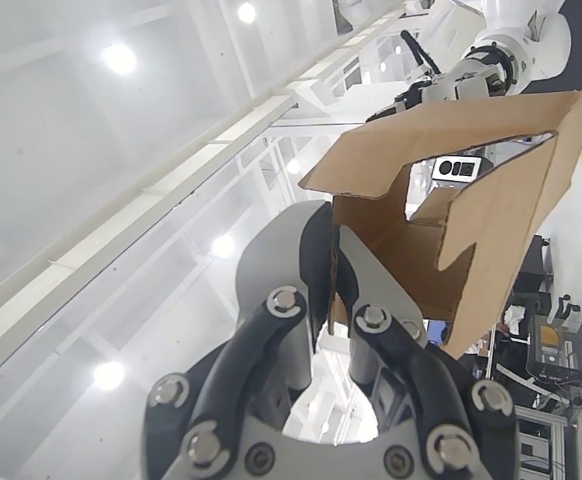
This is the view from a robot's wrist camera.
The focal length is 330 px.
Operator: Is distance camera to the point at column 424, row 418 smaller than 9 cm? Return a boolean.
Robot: true
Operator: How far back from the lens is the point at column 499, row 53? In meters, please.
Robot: 0.321
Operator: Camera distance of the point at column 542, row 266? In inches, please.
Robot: 144.2
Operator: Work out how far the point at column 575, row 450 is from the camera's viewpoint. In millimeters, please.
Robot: 2108
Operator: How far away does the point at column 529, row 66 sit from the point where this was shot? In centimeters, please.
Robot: 32.8
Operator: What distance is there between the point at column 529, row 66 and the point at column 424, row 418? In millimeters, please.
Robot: 429
